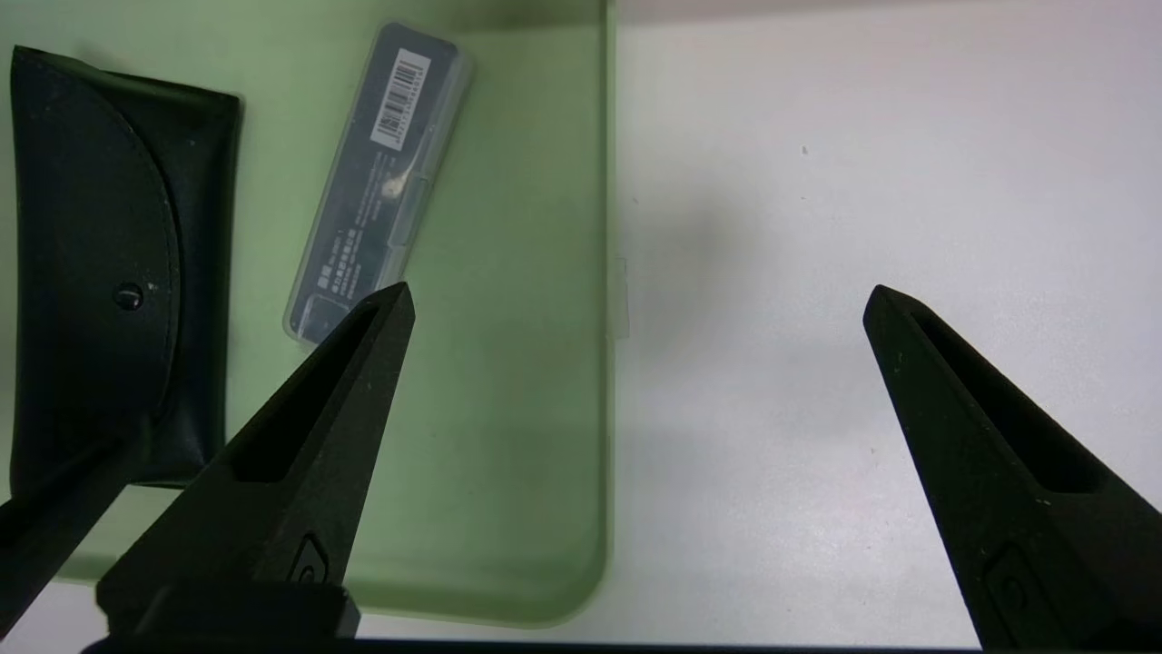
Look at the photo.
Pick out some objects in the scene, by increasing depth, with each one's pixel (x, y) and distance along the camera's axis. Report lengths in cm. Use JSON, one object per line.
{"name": "clear plastic case", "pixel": [401, 121], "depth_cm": 21.5}
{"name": "black leather pouch", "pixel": [125, 183], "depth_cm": 21.5}
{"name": "green plastic tray", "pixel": [487, 500], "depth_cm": 23.8}

